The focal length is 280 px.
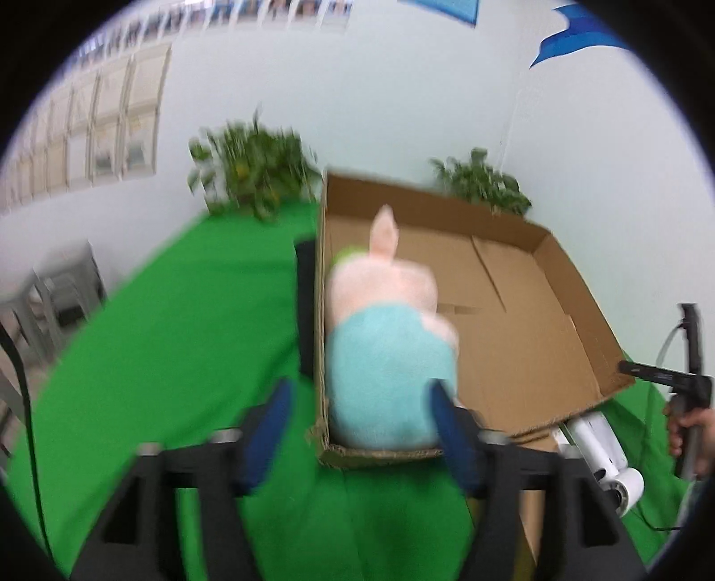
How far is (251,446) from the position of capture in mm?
72

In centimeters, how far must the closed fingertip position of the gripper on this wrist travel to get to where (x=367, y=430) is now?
4.5

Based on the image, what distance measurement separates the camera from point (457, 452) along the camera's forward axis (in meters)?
0.077

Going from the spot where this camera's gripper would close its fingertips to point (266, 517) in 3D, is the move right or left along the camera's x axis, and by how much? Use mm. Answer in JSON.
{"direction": "left", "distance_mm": 68}

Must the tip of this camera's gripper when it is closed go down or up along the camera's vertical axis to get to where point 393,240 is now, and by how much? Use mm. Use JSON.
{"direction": "up", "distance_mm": 93}

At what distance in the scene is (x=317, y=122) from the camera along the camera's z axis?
0.903m

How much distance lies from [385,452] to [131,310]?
39.0cm

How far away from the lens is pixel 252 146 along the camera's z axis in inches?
29.46

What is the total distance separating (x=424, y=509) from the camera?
0.176 m

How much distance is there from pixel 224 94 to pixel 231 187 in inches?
21.23

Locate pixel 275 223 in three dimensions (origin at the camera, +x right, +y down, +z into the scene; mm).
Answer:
(-225, -229, 684)

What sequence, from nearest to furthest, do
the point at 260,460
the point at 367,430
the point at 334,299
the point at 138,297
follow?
the point at 260,460, the point at 367,430, the point at 334,299, the point at 138,297

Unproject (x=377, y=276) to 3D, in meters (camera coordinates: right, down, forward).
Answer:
(0.014, -0.025, 0.213)

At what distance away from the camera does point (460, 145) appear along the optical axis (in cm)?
101.4

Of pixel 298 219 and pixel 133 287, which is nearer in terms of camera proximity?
pixel 133 287

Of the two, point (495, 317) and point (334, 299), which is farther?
point (495, 317)

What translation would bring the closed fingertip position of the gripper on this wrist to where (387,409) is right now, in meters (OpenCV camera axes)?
(0.017, 0.024, 0.024)

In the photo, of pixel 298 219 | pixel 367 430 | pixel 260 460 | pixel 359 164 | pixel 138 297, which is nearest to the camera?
pixel 260 460

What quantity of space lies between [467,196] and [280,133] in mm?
781

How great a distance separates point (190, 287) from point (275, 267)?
155 mm

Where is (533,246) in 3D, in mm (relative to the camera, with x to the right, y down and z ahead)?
(354, -128, 468)

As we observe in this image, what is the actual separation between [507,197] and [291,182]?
0.818 m

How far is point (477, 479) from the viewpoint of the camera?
60 millimetres

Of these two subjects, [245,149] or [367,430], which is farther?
[245,149]

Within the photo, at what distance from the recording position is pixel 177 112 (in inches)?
29.07

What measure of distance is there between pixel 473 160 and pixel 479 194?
0.252m

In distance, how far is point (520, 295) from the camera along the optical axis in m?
0.385
